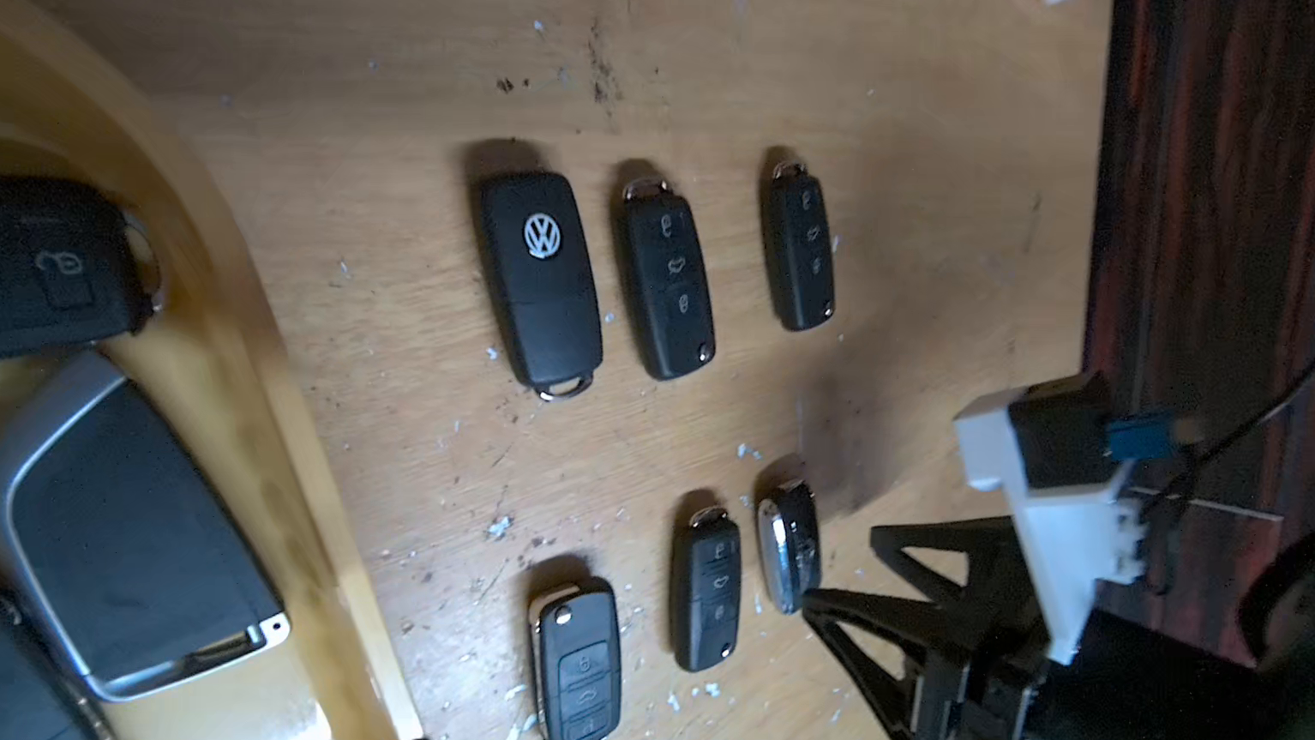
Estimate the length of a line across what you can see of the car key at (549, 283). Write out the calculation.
Actual span ≈ 3.4 cm
Edge pixels: (492, 295), (592, 275)
Apparent span = √((592 − 492)² + (295 − 275)²) = 102 px
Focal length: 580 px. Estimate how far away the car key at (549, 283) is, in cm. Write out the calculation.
Depth = focal length × actual span / apparent span = 580 × 3.4 / 102 = 19.3 cm
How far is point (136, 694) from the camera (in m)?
0.138
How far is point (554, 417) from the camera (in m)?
0.216
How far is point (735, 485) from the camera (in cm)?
28.4
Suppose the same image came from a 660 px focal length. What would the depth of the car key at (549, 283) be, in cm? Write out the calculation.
Depth = focal length × actual span / apparent span = 660 × 3.4 / 102 = 22.0 cm
